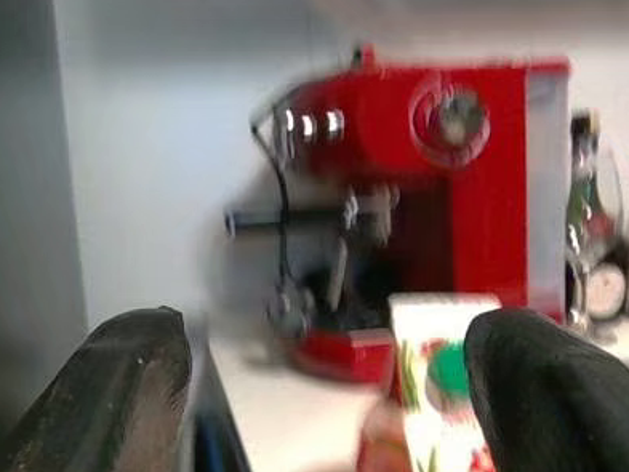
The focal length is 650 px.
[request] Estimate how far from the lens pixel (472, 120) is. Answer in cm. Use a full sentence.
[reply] Relative to the camera, pixel (472, 120) sits at a depth of 57.0 centimeters.
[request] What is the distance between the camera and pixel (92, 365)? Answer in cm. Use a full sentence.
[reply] Pixel (92, 365) appears at a camera distance of 7.4 centimeters.
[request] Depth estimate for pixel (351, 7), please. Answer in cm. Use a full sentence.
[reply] Relative to the camera, pixel (351, 7) sits at a depth of 80.7 centimeters.
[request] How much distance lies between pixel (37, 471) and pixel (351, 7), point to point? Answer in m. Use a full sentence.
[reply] The estimated distance from pixel (351, 7) to pixel (37, 471) is 0.808 meters.
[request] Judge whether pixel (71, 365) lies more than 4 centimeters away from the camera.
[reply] Yes.
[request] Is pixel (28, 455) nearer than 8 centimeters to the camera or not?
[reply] Yes.
